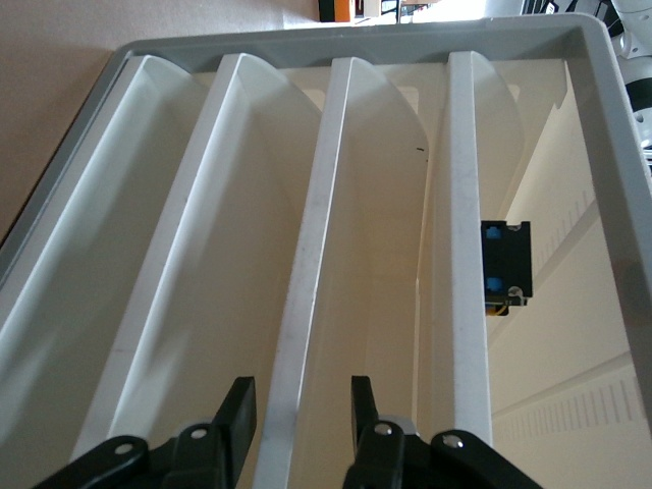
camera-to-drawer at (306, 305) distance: 16.2 centimeters
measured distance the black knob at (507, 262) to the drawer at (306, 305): 8.5 centimeters
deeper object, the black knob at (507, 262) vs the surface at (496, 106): The surface at (496, 106)
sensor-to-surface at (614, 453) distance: 16.1 centimeters
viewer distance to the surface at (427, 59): 22.8 centimeters
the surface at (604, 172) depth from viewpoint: 17.2 centimeters
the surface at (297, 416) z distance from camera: 14.2 centimeters
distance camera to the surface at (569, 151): 22.1 centimeters
